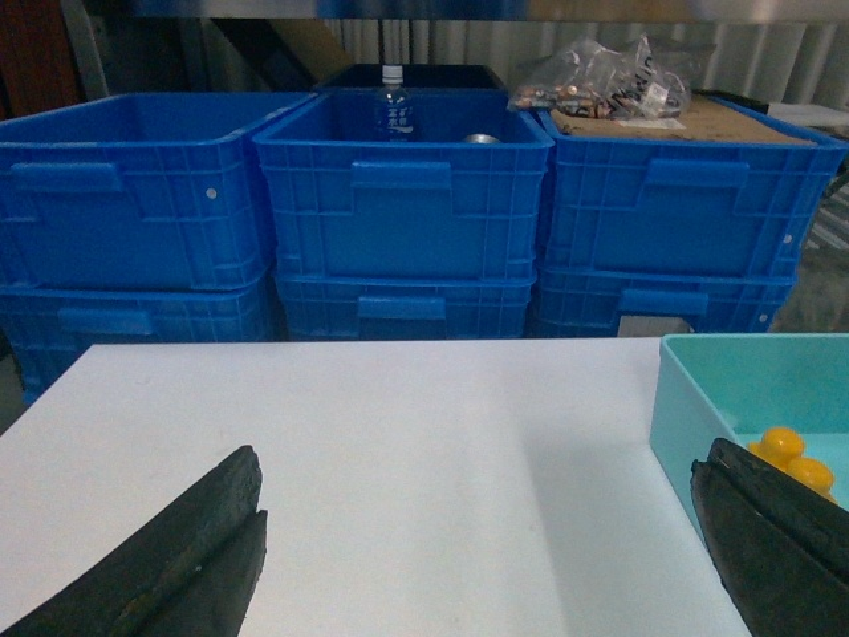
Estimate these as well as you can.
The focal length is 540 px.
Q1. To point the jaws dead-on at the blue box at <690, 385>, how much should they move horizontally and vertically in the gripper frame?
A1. right 0.169 m / down 0.152 m

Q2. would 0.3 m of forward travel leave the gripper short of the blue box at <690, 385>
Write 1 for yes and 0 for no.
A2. 0

